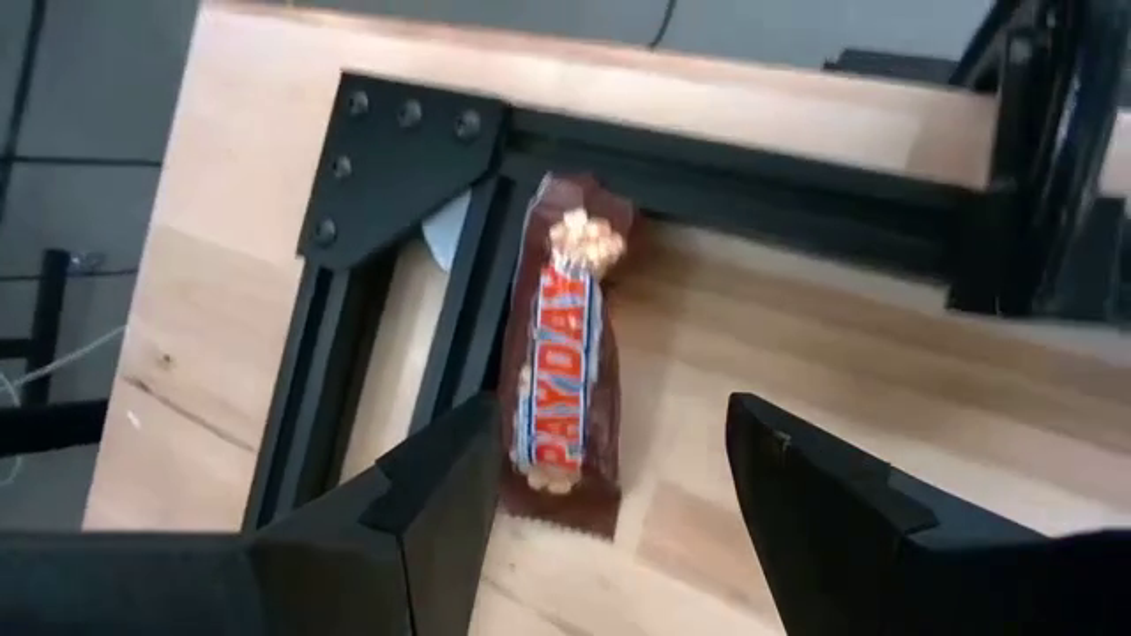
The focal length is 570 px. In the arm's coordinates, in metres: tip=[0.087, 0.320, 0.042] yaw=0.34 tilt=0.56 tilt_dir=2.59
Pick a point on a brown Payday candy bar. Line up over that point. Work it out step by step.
Brown Payday candy bar: at (566, 361)
Going straight down, the gripper lands at: (675, 405)
Error right in the image ≈ -0.021 m
Error up in the image ≈ 0.013 m
Image right, in the arm's axes = (cos(yaw), sin(yaw)) = (cos(0.34), sin(0.34)) = (0.943, 0.333)
Image up, in the arm's axes = (-sin(yaw), cos(yaw)) = (-0.333, 0.943)
Move = error right × image right + error up × image up = -0.021 × (0.943, 0.333) + 0.013 × (-0.333, 0.943) = (-0.024, 0.005) m
New position = tip + move = (0.087, 0.320) + (-0.024, 0.005) = (0.063, 0.325) m
Length of the move = √((-0.024)² + 0.005²) = 0.025 m
Lined up before moving (within 0.02 m)? 0.025 ≥ 0.02, so no
